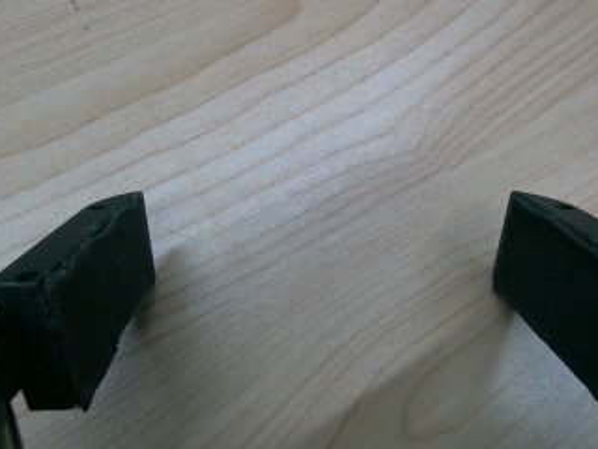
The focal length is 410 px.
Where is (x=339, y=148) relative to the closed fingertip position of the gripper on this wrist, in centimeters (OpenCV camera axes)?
(0.2, -2.4, 0.4)

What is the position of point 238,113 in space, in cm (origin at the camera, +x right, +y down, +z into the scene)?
(-1.8, -3.3, 12.0)

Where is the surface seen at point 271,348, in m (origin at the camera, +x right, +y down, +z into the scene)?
(-0.006, 0.029, 0.094)

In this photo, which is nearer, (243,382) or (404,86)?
(243,382)

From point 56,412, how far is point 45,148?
70 millimetres

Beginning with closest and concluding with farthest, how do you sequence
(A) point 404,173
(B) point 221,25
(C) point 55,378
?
(C) point 55,378 < (A) point 404,173 < (B) point 221,25

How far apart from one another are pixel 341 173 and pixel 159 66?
0.07m

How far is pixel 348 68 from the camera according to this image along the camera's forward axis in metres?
0.13

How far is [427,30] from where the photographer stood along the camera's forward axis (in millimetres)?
135

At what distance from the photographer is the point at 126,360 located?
0.303ft

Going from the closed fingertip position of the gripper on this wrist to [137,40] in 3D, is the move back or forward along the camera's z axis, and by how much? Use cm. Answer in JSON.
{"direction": "forward", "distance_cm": 1.9}

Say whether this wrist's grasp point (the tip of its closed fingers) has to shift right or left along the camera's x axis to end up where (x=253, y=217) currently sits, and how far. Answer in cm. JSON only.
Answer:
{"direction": "left", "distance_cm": 2.1}

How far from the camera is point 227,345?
0.309ft

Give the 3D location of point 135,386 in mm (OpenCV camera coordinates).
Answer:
(-37, 36, 90)

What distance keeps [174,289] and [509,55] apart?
12.6 cm

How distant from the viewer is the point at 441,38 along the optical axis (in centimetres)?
13.4

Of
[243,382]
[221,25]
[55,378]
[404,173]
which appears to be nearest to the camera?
[55,378]

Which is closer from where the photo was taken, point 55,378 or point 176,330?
point 55,378

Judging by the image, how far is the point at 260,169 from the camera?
0.11m

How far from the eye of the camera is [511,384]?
0.303 feet

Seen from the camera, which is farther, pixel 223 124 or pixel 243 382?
pixel 223 124

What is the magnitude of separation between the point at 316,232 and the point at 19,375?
0.07 m

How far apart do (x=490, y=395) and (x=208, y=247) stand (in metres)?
0.07

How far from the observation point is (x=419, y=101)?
123mm

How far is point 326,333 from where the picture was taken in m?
0.10

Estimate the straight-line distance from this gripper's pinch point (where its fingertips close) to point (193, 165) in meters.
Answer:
0.04
